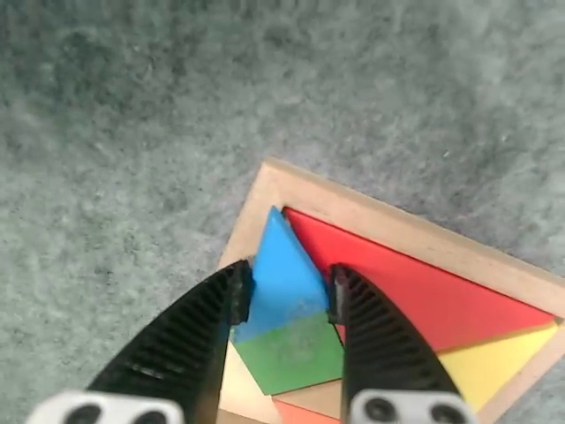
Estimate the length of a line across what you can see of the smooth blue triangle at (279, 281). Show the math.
True size ≈ 2.4 cm
Endpoints: (253, 274), (326, 295)
Size in pixels = sqrt((326 - 253)^2 + (295 - 274)^2) = 76 px
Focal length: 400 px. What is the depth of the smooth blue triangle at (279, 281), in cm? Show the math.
Depth = focal length * true size / size in pixels = 400 * 2.4 / 76 = 12.6 cm
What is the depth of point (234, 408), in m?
0.169
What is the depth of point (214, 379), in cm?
9.0
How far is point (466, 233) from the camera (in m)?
0.132
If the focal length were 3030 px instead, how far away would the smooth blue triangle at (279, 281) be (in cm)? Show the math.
Depth = focal length * true size / size in pixels = 3030 * 2.4 / 76 = 95.7 cm
